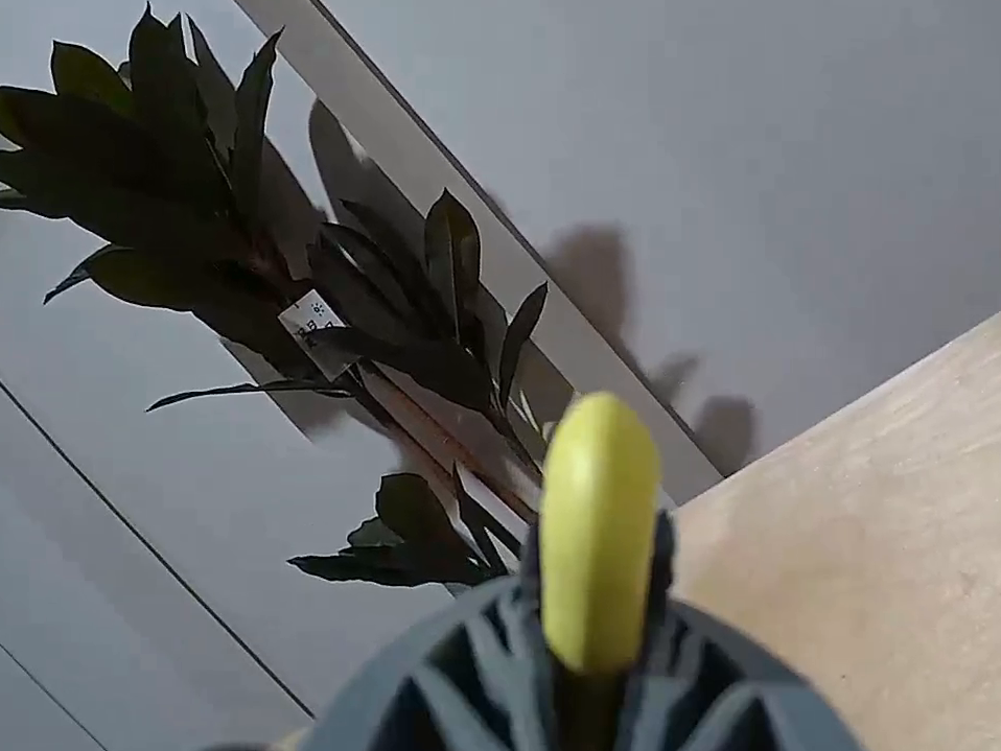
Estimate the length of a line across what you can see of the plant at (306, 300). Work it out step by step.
Actual span ≈ 85.8 cm
Endpoints: (74, 45), (466, 476)
Span in the image = sqrt((466 - 74)^2 + (476 - 45)^2) = 583 px
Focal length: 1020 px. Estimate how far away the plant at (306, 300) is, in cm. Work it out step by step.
Distance from the camera = focal length * actual span / span in the image = 1020 * 85.8 / 583 = 150.1 cm
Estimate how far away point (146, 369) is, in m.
2.107
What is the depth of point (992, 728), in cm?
24.6
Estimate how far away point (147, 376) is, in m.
2.116
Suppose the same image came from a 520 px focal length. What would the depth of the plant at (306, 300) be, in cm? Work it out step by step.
Distance from the camera = focal length * actual span / span in the image = 520 * 85.8 / 583 = 76.5 cm
